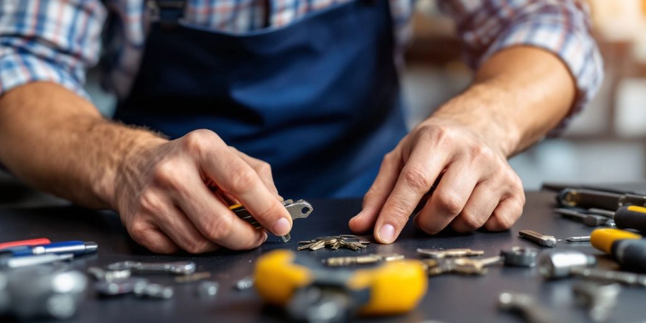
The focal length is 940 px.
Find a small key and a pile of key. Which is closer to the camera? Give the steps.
Small key: at (156, 267), depth ≈ 63.9 cm
Pile of key: at (335, 242), depth ≈ 70.6 cm
Compare the depths: 63.9 < 70.6
Answer: small key
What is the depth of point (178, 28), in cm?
103.8
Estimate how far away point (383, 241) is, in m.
0.728
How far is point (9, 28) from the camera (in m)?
1.002
